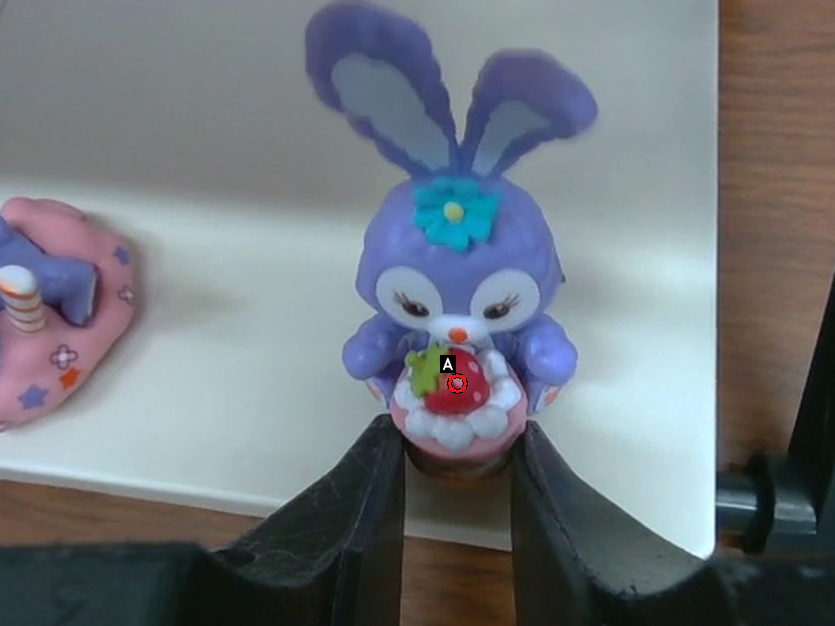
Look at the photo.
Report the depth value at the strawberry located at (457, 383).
12.0 centimeters

